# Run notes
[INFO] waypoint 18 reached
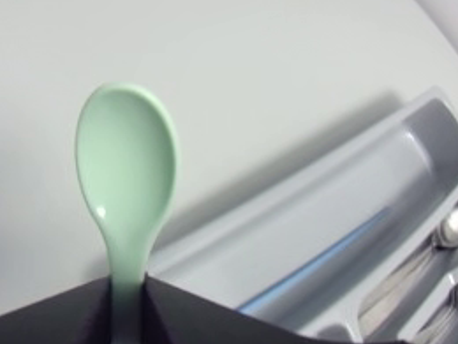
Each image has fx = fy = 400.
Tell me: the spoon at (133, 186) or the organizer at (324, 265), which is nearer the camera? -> The spoon.
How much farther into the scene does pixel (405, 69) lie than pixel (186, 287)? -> About 19.7 cm.
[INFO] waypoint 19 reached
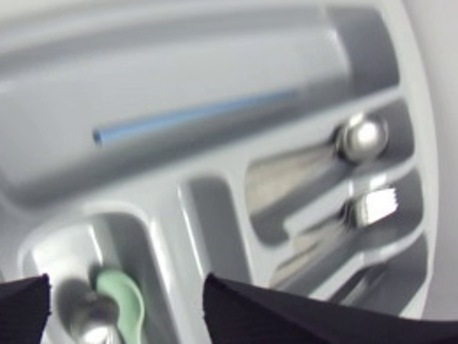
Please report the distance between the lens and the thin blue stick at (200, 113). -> About 25.1 cm.
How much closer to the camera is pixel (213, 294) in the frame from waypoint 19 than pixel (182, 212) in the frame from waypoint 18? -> 15.9 cm.
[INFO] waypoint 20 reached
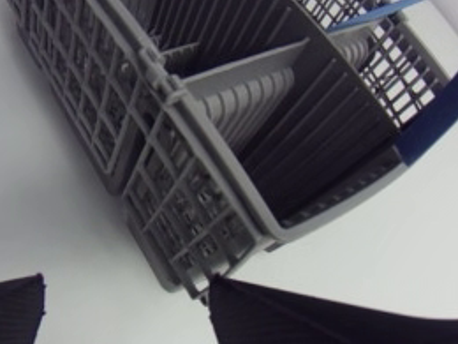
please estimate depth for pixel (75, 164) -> About 21.3 cm.
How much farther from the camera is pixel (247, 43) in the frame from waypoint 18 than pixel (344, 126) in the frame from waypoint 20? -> 17.4 cm.
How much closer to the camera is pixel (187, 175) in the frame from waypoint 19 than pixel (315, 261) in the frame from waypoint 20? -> 5.5 cm.
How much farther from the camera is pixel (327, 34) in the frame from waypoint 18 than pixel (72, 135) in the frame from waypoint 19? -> 21.4 cm.
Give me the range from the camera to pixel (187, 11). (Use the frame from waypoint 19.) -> About 19.5 cm.
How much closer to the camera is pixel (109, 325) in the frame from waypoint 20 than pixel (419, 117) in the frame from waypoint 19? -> 32.9 cm.
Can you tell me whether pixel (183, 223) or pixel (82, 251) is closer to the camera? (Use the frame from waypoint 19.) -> Pixel (82, 251).
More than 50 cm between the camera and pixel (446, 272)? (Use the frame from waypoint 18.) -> No.
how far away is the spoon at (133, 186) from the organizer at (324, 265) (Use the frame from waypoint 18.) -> About 23.3 cm.
